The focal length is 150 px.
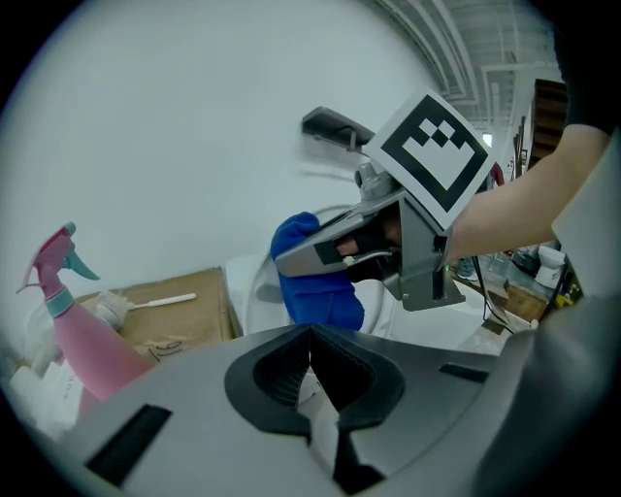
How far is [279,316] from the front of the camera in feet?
0.65

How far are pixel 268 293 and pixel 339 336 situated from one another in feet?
0.44

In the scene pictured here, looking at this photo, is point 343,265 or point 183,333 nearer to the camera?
point 343,265

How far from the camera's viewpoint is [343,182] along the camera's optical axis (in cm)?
52.2

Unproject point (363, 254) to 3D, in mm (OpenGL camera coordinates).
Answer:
(45, -4, -121)

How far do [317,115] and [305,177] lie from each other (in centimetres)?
18.4

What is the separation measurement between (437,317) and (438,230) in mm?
852

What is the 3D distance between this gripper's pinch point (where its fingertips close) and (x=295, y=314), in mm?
53

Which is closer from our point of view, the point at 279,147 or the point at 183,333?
the point at 183,333

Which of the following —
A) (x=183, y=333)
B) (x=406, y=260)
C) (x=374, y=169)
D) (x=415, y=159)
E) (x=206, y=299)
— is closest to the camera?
(x=415, y=159)

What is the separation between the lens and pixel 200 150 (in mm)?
269

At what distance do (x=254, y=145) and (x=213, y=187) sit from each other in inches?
6.20

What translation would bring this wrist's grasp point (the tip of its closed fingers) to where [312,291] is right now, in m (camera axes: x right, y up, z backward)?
(-0.005, 0.011, -0.039)

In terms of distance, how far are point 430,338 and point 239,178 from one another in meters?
1.15

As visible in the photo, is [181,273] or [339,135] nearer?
[181,273]

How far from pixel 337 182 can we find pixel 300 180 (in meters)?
0.15

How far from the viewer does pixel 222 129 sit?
277 mm

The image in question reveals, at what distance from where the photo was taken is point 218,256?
1.217ft

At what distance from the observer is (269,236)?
433 mm

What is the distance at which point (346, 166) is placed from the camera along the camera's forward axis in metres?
0.51

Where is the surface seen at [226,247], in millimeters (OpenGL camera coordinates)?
(-232, 10, -376)

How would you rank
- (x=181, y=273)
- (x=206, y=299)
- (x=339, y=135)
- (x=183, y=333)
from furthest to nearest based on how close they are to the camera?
1. (x=339, y=135)
2. (x=181, y=273)
3. (x=206, y=299)
4. (x=183, y=333)

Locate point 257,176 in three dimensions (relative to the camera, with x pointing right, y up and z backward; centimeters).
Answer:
(-14.4, 20.4, -36.5)

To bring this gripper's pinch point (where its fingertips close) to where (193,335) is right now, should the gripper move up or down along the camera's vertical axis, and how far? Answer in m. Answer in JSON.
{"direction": "down", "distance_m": 0.085}

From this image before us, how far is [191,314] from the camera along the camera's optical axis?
0.22 metres

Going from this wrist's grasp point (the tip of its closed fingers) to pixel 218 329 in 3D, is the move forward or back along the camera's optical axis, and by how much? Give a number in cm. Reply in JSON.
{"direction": "forward", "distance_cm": 9.3}

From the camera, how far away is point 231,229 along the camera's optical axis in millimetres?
371
